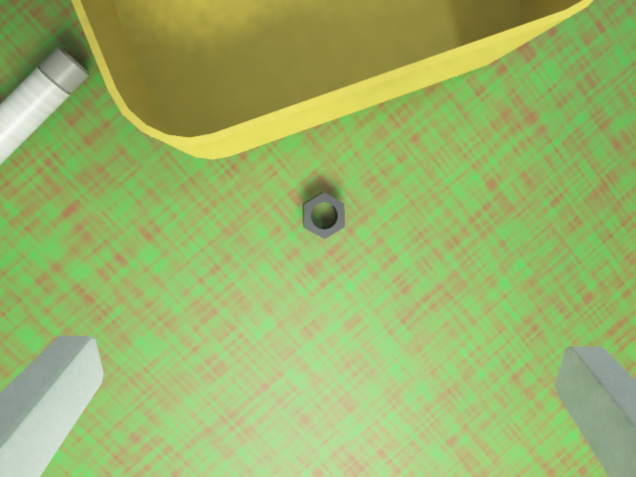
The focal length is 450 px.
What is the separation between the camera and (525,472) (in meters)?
0.206

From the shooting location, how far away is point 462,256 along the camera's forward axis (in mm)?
192

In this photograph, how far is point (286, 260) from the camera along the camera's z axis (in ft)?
0.605

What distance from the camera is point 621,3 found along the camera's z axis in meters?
0.189

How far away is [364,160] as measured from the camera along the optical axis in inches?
7.23

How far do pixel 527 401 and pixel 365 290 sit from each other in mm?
92

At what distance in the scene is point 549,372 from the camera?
202 mm

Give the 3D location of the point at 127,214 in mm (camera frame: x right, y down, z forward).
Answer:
(-75, -10, 176)

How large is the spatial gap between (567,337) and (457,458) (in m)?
0.074

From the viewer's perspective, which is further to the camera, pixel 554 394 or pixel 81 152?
pixel 554 394

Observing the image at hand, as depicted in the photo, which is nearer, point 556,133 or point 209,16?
point 209,16

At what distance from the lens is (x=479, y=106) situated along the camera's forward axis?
187 millimetres

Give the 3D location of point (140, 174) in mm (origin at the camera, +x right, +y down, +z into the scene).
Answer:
(-69, -25, 175)

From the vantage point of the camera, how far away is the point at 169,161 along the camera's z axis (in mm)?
175

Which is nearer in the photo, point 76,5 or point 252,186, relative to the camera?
point 76,5

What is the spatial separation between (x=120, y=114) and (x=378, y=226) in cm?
11.1

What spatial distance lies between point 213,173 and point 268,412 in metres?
0.103
